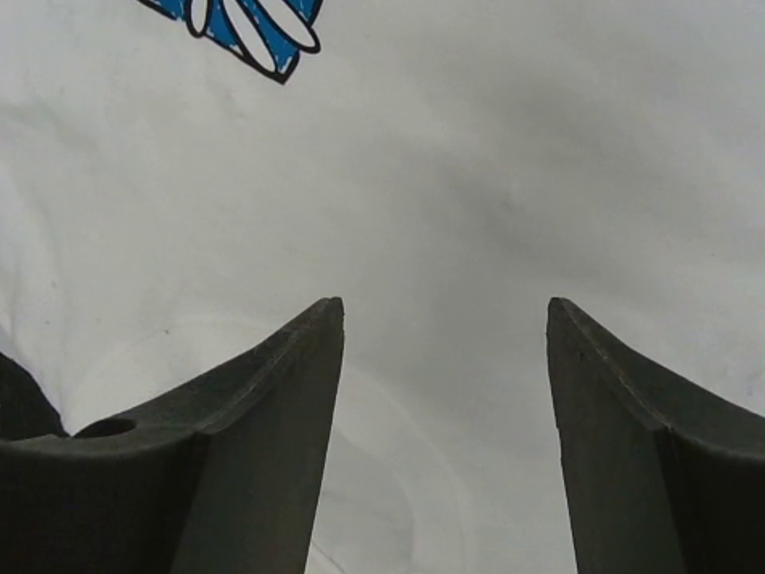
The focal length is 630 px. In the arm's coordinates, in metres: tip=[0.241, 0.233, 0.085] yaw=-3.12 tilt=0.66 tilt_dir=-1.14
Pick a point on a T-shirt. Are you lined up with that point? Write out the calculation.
T-shirt: pixel (442, 86)
Going straight down, the gripper lands at: (505, 238)
Offset right in the image ≈ -0.022 m
Offset up in the image ≈ 0.049 m
Image right, in the arm's axes = (cos(yaw), sin(yaw)) = (cos(-3.12), sin(-3.12)) = (-1.000, -0.022)
Image up, in the arm's axes = (-sin(yaw), cos(yaw)) = (0.022, -1.000)
Move = offset right · image right + offset up · image up = -0.022 · (-1.000, -0.022) + 0.049 · (0.022, -1.000) = (0.023, -0.049) m
Goal = tip + move = (0.241, 0.233) + (0.023, -0.049) = (0.264, 0.184) m
Length of the move = √(0.023² + (-0.049)²) = 0.054 m
Lined up (within 0.02 m)? 0.054 ≥ 0.02, so no
